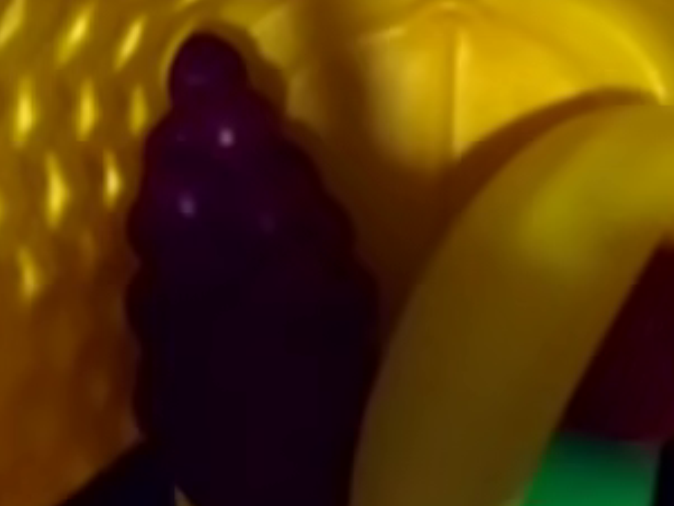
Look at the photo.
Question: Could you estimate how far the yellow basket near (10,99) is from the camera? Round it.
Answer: Approx. 13 centimeters

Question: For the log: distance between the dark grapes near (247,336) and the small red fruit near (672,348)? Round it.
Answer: Approx. 9 centimeters

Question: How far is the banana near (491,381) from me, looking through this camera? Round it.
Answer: Approx. 17 centimeters

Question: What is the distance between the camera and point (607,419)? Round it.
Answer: Approx. 19 centimeters

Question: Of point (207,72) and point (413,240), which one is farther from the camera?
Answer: Point (413,240)

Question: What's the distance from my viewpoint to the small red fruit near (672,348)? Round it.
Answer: Approx. 18 centimeters

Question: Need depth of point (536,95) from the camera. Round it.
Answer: Approx. 21 centimeters

